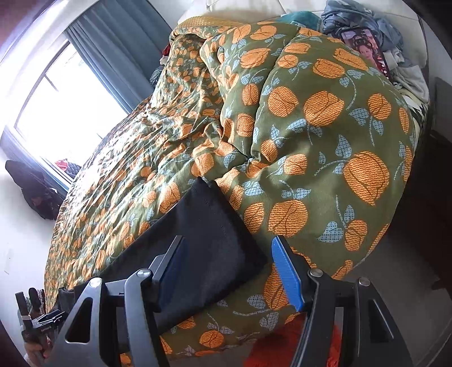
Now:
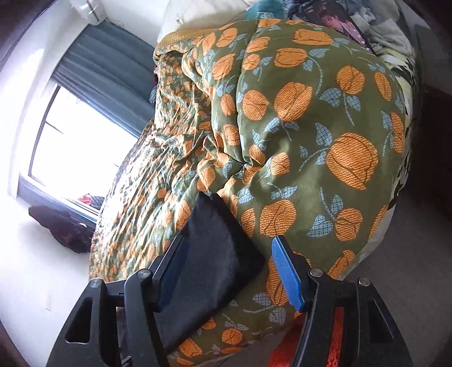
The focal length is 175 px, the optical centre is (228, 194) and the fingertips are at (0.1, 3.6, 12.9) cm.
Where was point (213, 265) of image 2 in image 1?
[206, 258]
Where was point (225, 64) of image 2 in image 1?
[257, 56]
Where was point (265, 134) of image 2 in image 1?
[287, 132]
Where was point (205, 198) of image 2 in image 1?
[203, 184]
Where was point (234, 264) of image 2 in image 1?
[239, 259]
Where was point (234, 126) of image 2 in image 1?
[251, 117]
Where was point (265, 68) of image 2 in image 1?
[302, 71]
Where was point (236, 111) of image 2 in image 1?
[258, 103]
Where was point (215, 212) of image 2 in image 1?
[215, 201]
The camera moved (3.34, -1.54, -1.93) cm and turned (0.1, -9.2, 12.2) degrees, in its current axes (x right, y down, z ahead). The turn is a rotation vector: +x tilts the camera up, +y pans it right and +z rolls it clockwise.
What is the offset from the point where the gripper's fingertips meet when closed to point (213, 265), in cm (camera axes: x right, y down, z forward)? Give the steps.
Same point in image 1: (206, 258)
Lens distortion: small
Corrected for the turn = (206, 258) rotated by (-0.1, 9.2, -12.2) degrees = (248, 259)
Parallax in x = 248 − 213 = 35 px
Pixels from centre = 248 − 228 = 20 px
Depth = (focal length × move right − pixels from centre × move ahead) / parallax = (175 × 3.34 − 20 × (-1.93)) / 35 = (584.5 − (-38.6)) / 35 = 623.1 / 35 = 17.8 cm
Right of the camera ≈ -1.6 cm
Down from the camera ≈ 7.7 cm
From the fingertips = (right, down, depth) − fingertips = (-1.6, 7.7, 17.8) − (0.1, 3.6, 12.9) = (-1.7, 4.1, 4.9) cm
Would closing now pinch that exact spot? no
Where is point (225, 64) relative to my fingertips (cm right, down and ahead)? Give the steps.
Same point in image 1: (257, 56)
Lens distortion: noticeable, but triangulation still works here
Corrected for the turn = (257, 56) rotated by (-0.1, 9.2, -12.2) degrees = (255, 47)
Parallax in x = 255 − 225 = 30 px
Pixels from centre = 255 − 228 = 27 px
Depth = (focal length × move right − pixels from centre × move ahead) / parallax = (175 × 3.34 − 27 × (-1.93)) / 30 = (584.5 − (-52.11)) / 30 = 636.61 / 30 = 21.2 cm
Right of the camera ≈ -0.5 cm
Down from the camera ≈ -19.8 cm
From the fingertips = (right, down, depth) − fingertips = (-0.5, -19.8, 21.2) − (0.1, 3.6, 12.9) = (-0.6, -23.4, 8.3) cm
Would closing now pinch that exact spot? no
